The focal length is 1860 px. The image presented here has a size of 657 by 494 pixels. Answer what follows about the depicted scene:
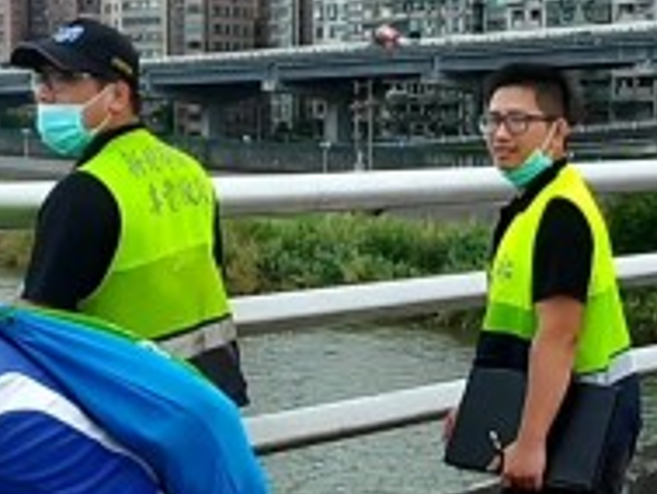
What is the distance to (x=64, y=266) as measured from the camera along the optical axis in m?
3.69

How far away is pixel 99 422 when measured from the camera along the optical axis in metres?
2.24

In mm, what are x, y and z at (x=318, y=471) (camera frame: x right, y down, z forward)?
(-87, 1880, 15570)

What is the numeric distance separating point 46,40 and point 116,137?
336mm

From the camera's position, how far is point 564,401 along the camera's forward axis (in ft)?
12.8

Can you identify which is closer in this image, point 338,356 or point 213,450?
point 213,450

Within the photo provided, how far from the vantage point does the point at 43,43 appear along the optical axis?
4120 mm

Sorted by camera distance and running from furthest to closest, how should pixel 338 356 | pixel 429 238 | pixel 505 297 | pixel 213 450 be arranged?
pixel 429 238 → pixel 338 356 → pixel 505 297 → pixel 213 450

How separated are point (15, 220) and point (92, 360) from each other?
1.74 m

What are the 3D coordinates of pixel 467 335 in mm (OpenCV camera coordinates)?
(1875, 1195, 24996)

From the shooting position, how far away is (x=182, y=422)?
7.49 ft

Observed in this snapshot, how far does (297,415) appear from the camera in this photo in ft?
14.4

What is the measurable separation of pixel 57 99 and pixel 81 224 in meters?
0.47

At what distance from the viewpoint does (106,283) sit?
377cm

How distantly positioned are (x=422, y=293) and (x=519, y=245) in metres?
0.92

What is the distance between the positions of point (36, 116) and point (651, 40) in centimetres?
6710

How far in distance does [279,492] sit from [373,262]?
8887mm

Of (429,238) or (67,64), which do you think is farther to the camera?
(429,238)

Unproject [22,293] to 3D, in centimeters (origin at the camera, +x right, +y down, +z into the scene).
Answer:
(-61, 10, 379)

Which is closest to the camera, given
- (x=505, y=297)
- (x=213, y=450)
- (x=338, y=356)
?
(x=213, y=450)

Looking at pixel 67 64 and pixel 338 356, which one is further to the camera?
pixel 338 356

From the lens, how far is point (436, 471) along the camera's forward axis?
49.9 ft

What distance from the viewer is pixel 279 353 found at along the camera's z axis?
17288 millimetres
